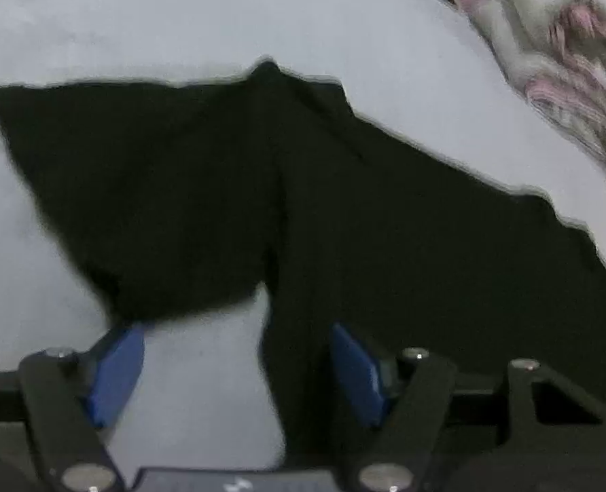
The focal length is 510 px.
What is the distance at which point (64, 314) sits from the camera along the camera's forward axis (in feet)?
0.484

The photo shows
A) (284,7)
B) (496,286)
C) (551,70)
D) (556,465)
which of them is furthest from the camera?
(551,70)

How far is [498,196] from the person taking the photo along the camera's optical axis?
37.7 cm

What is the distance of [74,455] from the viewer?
6.6 cm

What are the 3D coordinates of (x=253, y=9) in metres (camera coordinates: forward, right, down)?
(0.425, -0.040, -0.212)

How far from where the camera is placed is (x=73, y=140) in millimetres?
195

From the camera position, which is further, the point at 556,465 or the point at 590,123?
the point at 590,123

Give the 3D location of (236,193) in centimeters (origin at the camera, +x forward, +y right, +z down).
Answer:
(22.1, -2.9, -2.3)

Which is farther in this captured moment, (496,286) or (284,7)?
(284,7)

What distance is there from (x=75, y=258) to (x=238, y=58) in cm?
22.2

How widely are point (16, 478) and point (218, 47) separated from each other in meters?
0.326

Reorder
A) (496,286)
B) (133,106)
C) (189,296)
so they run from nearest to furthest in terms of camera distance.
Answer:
(189,296) < (133,106) < (496,286)

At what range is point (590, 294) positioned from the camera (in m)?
0.344

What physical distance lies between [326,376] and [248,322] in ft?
0.114

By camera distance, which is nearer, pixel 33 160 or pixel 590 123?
pixel 33 160

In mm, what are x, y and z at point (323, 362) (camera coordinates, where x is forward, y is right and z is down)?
(185, 8, 43)

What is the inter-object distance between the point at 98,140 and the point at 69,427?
0.156 m

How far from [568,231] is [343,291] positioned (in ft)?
0.910

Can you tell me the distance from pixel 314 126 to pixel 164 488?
259mm

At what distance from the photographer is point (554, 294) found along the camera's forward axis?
1.030 feet

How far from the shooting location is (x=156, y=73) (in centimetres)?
27.0

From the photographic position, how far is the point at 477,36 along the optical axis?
108.9cm

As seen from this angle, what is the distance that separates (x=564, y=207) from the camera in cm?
49.1
